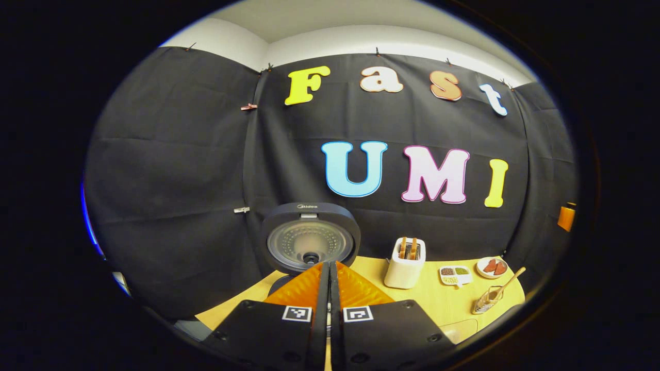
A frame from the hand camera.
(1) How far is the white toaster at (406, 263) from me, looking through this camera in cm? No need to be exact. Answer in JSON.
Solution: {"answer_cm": 47}
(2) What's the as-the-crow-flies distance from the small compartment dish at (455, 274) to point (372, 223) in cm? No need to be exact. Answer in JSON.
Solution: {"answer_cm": 53}
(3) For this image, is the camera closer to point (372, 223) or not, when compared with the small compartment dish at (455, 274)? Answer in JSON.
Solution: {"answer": false}
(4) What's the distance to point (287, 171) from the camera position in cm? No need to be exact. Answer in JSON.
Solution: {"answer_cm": 91}
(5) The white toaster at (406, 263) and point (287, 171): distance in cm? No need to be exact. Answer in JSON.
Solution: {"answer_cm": 78}
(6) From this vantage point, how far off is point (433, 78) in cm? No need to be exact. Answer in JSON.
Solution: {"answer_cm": 60}
